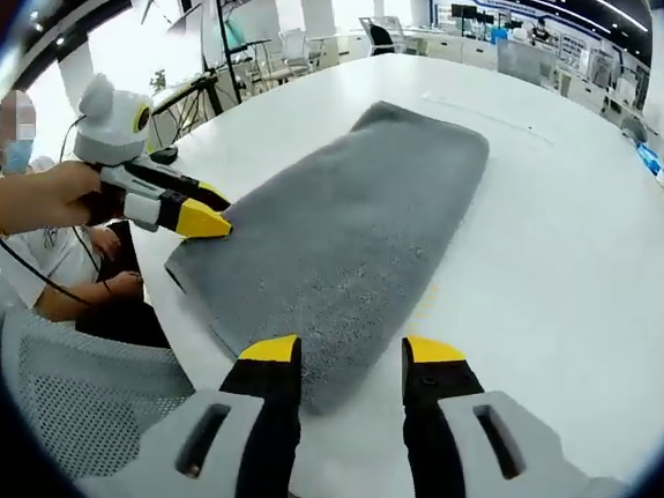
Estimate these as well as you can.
| point (215, 203)-point (370, 86) closer to camera | Point (215, 203). |
| camera range to point (307, 153) | 0.322 metres. |
| sensor-to-point (427, 357) distance | 0.085 metres. |
